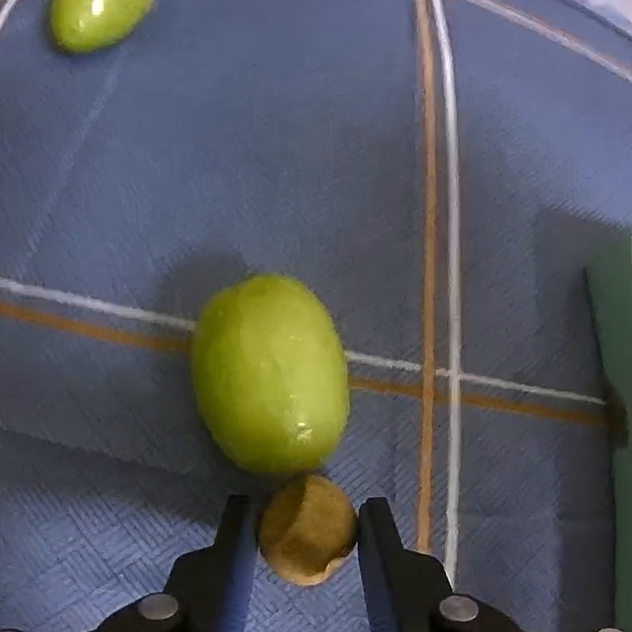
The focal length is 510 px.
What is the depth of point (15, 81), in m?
0.148
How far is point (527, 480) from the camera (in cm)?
15.4
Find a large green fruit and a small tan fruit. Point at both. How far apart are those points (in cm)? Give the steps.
Large green fruit: pixel (269, 383), depth ≈ 11.1 cm
Small tan fruit: pixel (306, 529), depth ≈ 11.4 cm
Difference in the image plane ≈ 3.5 cm
Depth difference = 11.4 − 11.1 = 0.3 cm
Straight-line distance = √(difference in the image plane² + depth difference²) = √(3.5² + 0.3²) = 3.5 cm
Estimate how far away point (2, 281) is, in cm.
13.2
